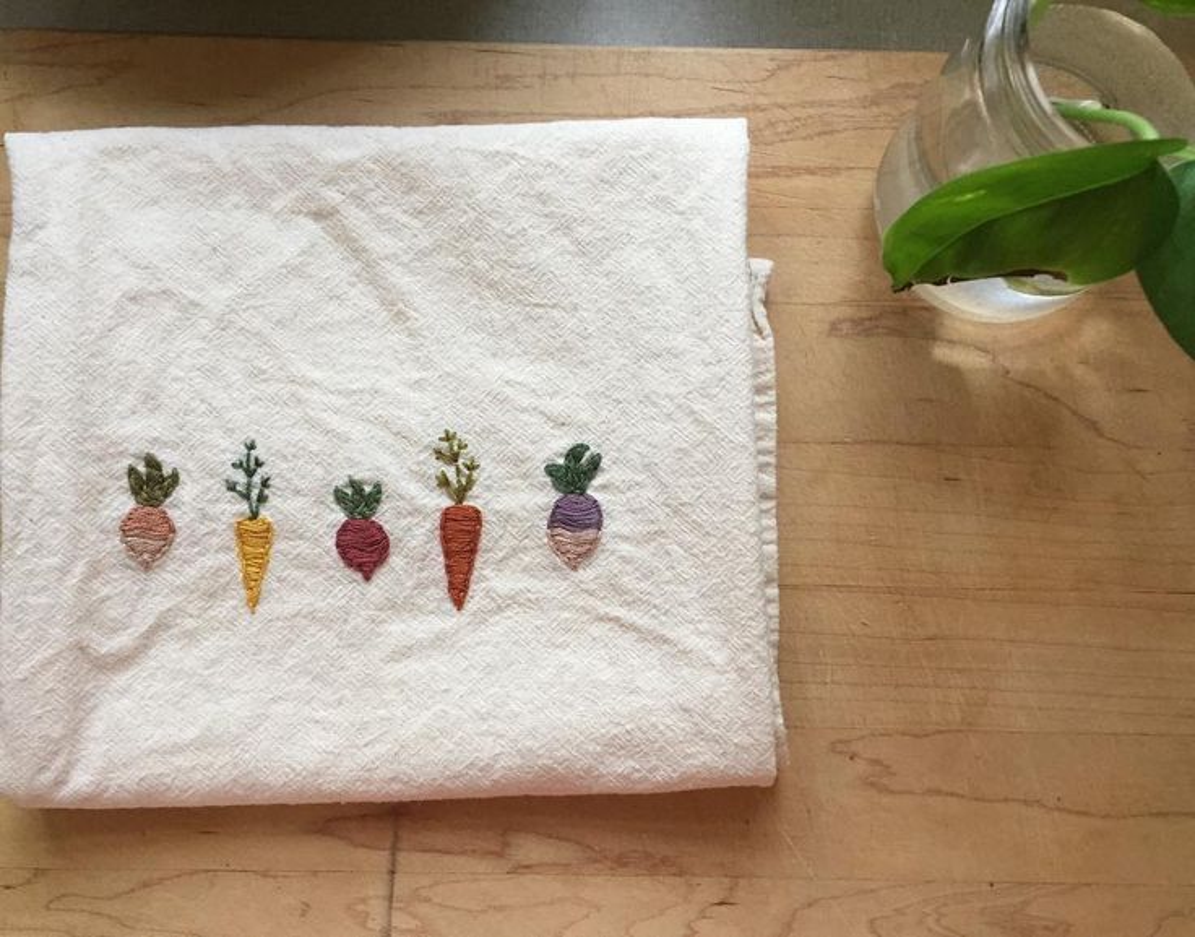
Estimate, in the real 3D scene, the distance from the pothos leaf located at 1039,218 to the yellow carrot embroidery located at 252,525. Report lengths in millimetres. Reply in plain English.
The real-world distance between the pothos leaf located at 1039,218 and the yellow carrot embroidery located at 252,525 is approximately 251 mm.
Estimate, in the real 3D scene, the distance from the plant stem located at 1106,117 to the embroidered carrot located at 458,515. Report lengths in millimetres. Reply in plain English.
The real-world distance between the plant stem located at 1106,117 and the embroidered carrot located at 458,515 is approximately 224 mm.
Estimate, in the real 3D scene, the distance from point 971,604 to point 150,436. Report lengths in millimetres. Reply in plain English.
The real-world distance between point 971,604 and point 150,436 is approximately 268 mm.
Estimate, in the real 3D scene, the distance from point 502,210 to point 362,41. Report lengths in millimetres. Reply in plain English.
The real-world distance between point 502,210 and point 362,41 is approximately 87 mm.
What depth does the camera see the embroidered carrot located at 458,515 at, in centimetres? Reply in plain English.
The embroidered carrot located at 458,515 sits 51.9 cm from the camera.
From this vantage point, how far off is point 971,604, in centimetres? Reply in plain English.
Point 971,604 is at a depth of 54.2 cm.
